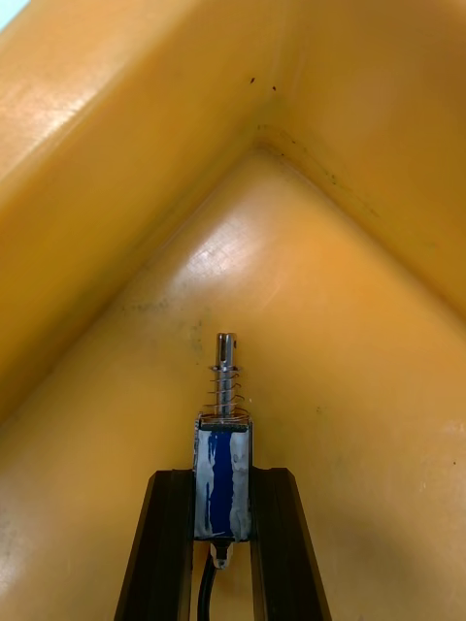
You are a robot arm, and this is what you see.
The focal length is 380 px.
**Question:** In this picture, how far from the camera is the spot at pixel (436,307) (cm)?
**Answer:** 11.9

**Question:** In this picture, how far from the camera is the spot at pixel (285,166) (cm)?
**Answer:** 12.0

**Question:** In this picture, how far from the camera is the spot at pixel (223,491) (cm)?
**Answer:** 9.5

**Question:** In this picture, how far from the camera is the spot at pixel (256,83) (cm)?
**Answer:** 9.0

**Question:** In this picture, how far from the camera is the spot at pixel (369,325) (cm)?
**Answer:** 11.8

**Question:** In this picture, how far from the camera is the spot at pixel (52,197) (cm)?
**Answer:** 6.1

